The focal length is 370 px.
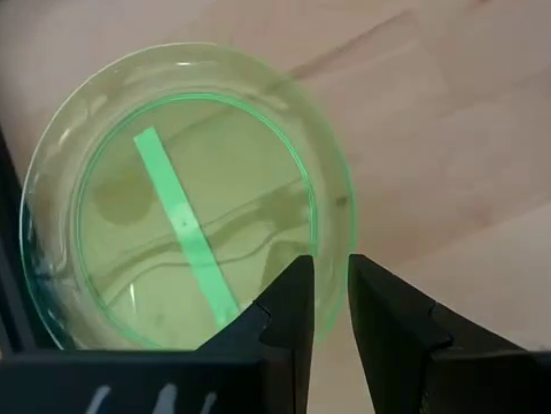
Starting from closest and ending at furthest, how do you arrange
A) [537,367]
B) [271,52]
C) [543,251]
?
[537,367] < [543,251] < [271,52]

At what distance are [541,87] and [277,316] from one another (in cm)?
14.3

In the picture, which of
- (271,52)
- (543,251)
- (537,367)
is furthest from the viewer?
(271,52)

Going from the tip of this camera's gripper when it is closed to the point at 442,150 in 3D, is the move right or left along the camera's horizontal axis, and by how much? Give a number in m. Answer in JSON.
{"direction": "right", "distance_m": 0.052}

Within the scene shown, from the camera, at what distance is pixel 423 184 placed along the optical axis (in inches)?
5.87

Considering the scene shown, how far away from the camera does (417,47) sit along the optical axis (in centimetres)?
15.1

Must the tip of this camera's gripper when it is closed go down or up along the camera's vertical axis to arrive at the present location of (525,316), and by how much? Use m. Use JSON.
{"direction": "down", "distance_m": 0.022}

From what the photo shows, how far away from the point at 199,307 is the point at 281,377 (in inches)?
4.83

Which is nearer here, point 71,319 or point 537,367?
point 537,367

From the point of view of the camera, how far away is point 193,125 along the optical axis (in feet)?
0.572

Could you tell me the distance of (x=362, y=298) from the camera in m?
0.085

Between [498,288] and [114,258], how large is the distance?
17.0cm

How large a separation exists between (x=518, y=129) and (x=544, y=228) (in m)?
0.040

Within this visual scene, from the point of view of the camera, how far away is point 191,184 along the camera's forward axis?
17.4cm

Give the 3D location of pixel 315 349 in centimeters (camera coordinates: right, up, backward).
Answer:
(1.7, -6.1, -15.7)

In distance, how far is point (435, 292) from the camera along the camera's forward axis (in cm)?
14.7

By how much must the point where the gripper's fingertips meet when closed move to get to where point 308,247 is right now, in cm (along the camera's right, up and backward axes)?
(-0.1, 0.3, -5.0)

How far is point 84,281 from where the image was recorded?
18.5cm

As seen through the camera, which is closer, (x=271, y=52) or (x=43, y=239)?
(x=271, y=52)

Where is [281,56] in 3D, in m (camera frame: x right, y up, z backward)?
(0.003, 0.066, -0.165)

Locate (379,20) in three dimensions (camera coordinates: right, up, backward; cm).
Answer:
(4.4, 7.9, -15.6)

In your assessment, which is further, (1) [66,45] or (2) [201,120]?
(1) [66,45]

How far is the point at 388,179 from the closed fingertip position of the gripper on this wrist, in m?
0.063

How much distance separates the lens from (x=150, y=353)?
1.49 inches

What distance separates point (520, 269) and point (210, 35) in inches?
6.56

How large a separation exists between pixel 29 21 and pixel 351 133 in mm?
179

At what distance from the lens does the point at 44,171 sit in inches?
7.60
